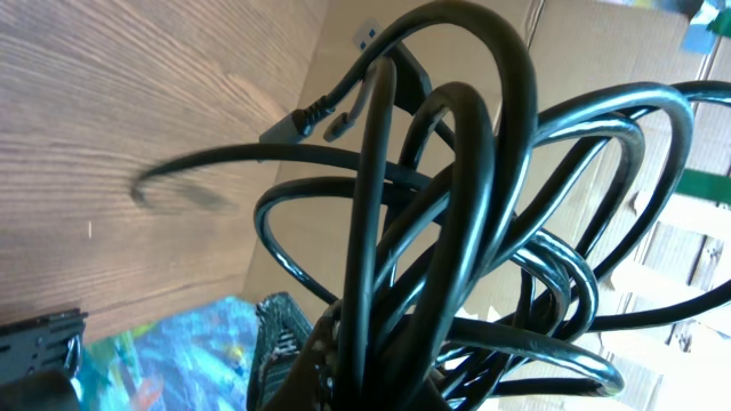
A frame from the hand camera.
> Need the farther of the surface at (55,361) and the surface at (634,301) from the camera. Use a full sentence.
Checking the surface at (55,361) against the surface at (634,301), the farther from the camera turns out to be the surface at (634,301).
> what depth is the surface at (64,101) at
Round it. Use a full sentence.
The scene depth at the surface at (64,101) is 0.38 meters.
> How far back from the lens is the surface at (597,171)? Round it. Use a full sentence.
From where the picture was taken, the surface at (597,171) is about 0.69 meters away.
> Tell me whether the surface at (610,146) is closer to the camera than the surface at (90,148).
No.
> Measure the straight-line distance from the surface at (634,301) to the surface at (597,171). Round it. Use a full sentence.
The vector from the surface at (634,301) to the surface at (597,171) has a length of 0.25 meters.
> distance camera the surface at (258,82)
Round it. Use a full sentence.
In camera coordinates, the surface at (258,82) has a depth of 0.68 meters.
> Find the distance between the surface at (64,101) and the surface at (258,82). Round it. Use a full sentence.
The Euclidean distance from the surface at (64,101) to the surface at (258,82) measures 0.34 meters.
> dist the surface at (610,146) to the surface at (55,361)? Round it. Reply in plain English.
Straight-line distance, the surface at (610,146) to the surface at (55,361): 0.91 meters.
